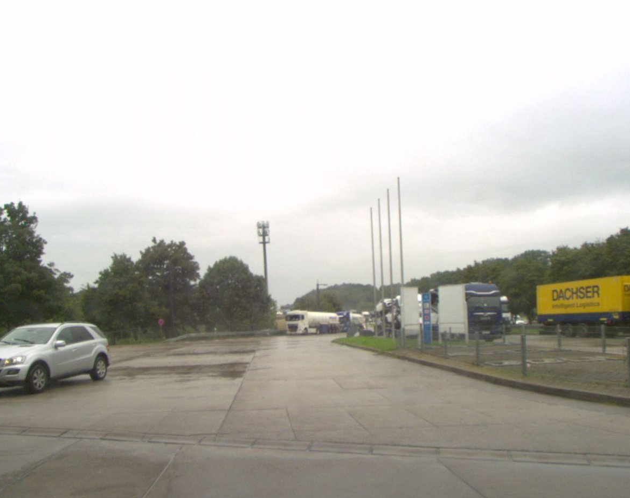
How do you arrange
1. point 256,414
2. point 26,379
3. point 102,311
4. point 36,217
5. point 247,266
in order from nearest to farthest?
point 256,414
point 26,379
point 36,217
point 102,311
point 247,266

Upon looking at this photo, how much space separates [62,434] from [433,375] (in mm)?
10211

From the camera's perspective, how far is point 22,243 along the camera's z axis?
4157 cm

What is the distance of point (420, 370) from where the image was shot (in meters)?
15.6

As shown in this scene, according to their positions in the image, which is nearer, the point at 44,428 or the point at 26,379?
the point at 44,428

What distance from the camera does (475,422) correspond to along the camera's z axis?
25.2 ft

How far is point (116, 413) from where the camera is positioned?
886 centimetres

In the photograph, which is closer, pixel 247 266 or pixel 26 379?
pixel 26 379

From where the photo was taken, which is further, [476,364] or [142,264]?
[142,264]

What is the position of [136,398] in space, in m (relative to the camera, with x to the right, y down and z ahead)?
(-4.09, 3.37, 10.49)

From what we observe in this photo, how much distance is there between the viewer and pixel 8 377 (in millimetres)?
10474

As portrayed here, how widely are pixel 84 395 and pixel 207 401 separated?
11.5ft

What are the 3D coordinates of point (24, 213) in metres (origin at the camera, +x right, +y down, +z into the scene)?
(-26.30, -3.17, 43.53)

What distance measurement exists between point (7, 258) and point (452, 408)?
4184 cm

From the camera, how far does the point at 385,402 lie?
958 cm

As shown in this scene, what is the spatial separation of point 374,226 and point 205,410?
29681mm

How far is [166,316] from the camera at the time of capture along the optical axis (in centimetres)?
5545

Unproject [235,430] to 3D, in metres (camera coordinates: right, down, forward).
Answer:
(-1.24, 2.78, 7.16)

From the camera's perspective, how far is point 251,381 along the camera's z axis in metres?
13.8

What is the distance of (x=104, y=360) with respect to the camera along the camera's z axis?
1432cm

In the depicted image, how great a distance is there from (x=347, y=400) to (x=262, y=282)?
57.0 m

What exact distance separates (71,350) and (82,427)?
18.4ft

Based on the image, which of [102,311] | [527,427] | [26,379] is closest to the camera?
[527,427]
